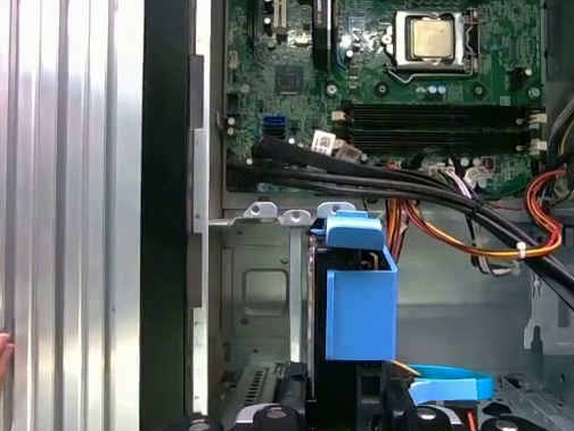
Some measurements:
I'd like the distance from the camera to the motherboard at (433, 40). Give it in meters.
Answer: ~0.332m.
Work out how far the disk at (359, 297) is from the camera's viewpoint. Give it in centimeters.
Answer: ~12.2cm.
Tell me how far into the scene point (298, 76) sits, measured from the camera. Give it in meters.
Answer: ~0.340m.
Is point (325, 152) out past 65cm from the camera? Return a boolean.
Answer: False
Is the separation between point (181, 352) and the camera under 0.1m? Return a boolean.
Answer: False
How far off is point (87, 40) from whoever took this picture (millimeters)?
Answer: ~369mm.
